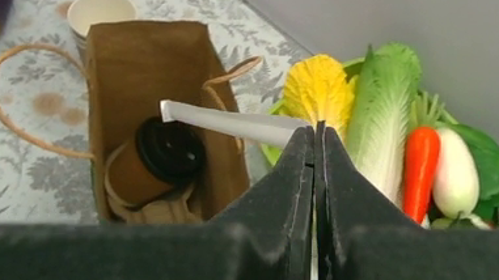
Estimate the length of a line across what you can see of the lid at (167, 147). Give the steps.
Physical span ≈ 8.5 cm
Edge pixels: (147, 121), (192, 178)
Span in the image = √((192 − 147)² + (178 − 121)²) = 73 px
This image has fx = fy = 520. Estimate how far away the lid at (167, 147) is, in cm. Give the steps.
Distance from the camera = focal length × physical span / span in the image = 520 × 8.5 / 73 = 60.5 cm
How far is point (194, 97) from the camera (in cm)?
60.7
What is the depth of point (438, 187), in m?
0.630
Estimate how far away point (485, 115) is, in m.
0.757
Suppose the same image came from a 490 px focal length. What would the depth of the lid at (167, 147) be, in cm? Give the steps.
Distance from the camera = focal length × physical span / span in the image = 490 × 8.5 / 73 = 57.1 cm
